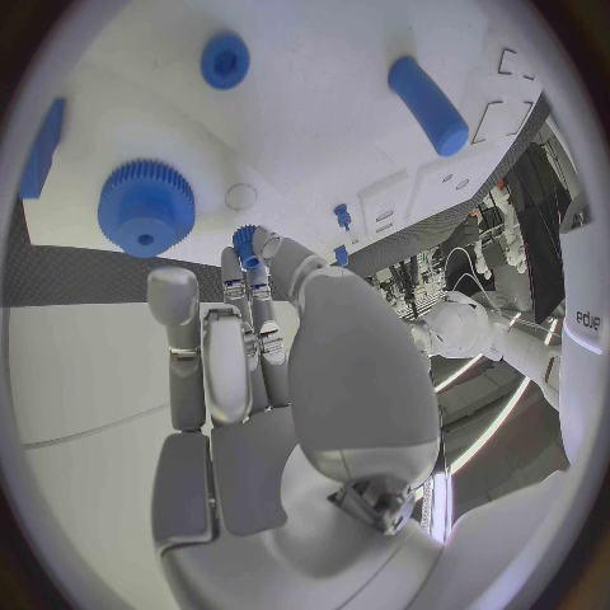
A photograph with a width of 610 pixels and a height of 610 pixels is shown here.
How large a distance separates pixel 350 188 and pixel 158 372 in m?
1.060

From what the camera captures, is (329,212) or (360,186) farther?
(329,212)

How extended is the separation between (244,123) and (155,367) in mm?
1039

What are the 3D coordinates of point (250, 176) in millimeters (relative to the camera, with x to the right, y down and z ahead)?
(-32, -68, 98)

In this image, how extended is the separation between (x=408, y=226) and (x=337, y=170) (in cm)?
24.4

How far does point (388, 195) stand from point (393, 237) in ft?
0.636

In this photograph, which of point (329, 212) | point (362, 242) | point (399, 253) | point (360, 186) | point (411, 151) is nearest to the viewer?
point (411, 151)

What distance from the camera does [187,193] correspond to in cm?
7.9

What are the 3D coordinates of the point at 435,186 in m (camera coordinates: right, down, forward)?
(0.165, -0.116, 0.150)

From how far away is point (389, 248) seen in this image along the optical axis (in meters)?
0.381

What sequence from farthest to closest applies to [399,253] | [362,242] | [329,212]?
[399,253] > [362,242] > [329,212]

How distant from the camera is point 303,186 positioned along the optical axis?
123 millimetres

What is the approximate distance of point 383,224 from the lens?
0.705 ft

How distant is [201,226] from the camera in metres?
0.121

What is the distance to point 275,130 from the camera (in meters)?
0.074

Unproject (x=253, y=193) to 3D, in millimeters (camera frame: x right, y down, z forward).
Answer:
(-33, -66, 114)

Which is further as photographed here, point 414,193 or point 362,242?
point 362,242

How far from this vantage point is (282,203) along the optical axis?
0.135 m

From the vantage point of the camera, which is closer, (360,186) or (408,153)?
(408,153)

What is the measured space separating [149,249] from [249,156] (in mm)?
78

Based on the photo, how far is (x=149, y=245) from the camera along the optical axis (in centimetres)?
8.0

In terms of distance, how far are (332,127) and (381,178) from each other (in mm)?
84

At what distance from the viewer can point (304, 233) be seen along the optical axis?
7.65 inches
